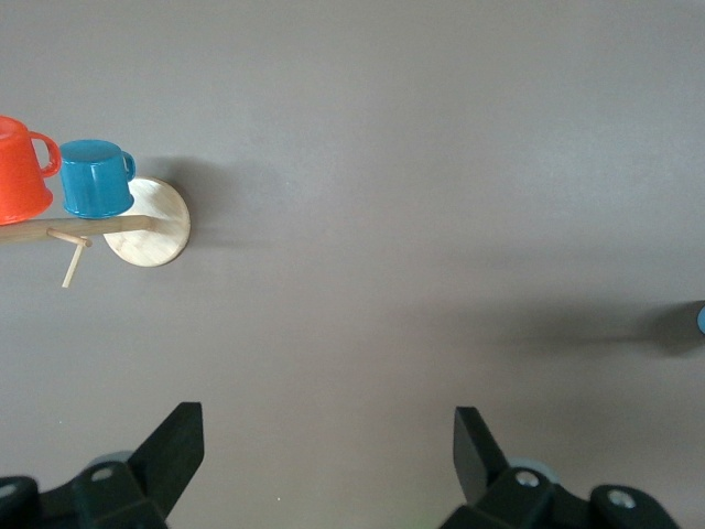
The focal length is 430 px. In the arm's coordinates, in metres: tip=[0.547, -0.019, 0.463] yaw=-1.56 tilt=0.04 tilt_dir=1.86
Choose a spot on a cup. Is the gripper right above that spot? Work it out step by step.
Cup: at (96, 168)
Where the gripper would land: (362, 280)
Error right in the picture ≈ -0.277 m
Error up in the picture ≈ 0.146 m
Picture right, in the arm's axes = (cos(yaw), sin(yaw)) = (cos(-1.56), sin(-1.56)) = (0.011, -1.000)
Picture up, in the arm's axes = (-sin(yaw), cos(yaw)) = (1.000, 0.011)
Move = error right × picture right + error up × picture up = -0.277 × (0.011, -1.000) + 0.146 × (1.000, 0.011) = (0.143, 0.279) m
New position = tip + move = (0.547, -0.019) + (0.143, 0.279) = (0.690, 0.260) m
Length of the move = √(0.143² + 0.279²) = 0.314 m
Lined up (within 0.02 m)? 0.314 ≥ 0.02, so no
